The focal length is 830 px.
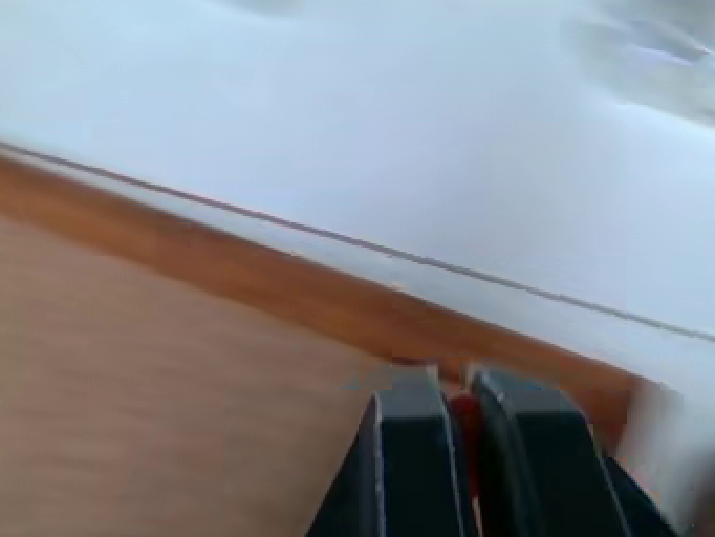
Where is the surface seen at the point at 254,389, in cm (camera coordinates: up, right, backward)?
(-2.7, -2.3, -18.6)

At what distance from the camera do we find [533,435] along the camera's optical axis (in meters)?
0.07

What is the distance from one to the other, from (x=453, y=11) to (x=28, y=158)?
157 mm

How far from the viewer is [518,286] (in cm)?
21.6

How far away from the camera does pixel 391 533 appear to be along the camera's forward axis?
0.210 ft

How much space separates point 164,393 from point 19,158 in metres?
0.11

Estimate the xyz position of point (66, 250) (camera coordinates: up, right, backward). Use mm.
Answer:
(4, -76, -216)

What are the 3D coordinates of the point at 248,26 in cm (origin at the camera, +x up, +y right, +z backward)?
(8.5, -3.9, -30.4)

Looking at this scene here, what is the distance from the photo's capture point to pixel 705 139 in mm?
259

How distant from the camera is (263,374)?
18.9cm

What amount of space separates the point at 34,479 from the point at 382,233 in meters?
0.11

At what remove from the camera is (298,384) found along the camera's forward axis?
0.19 metres

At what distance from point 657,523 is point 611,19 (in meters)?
0.24

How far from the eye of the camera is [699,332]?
0.671ft

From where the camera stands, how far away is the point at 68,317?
20.0cm

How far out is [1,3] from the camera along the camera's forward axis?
1.047ft
